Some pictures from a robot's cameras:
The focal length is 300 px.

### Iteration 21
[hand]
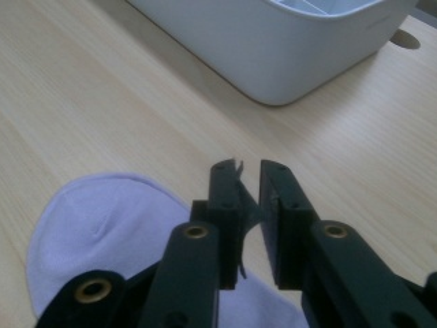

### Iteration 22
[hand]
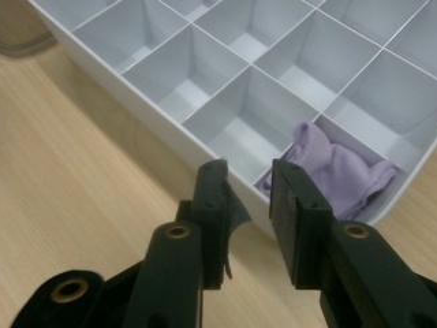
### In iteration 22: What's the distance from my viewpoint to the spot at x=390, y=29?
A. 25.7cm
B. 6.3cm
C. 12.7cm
A. 25.7cm

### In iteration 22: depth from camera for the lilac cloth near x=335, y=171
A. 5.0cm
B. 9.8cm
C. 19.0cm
C. 19.0cm

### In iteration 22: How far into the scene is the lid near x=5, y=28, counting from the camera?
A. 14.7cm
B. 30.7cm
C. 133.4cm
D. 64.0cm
B. 30.7cm

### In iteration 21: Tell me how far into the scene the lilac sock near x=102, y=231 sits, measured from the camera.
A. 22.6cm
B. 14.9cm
B. 14.9cm

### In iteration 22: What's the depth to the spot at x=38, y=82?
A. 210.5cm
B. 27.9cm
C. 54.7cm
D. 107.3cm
B. 27.9cm

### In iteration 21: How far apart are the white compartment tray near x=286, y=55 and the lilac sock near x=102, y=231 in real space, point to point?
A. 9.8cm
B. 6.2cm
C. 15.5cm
C. 15.5cm

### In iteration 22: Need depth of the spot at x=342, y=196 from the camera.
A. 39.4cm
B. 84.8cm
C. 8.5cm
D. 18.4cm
D. 18.4cm

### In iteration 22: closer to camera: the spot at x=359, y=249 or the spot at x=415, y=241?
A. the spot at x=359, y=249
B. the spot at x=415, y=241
A. the spot at x=359, y=249

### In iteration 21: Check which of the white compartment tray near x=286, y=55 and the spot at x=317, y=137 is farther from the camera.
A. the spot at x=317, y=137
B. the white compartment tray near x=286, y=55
A. the spot at x=317, y=137

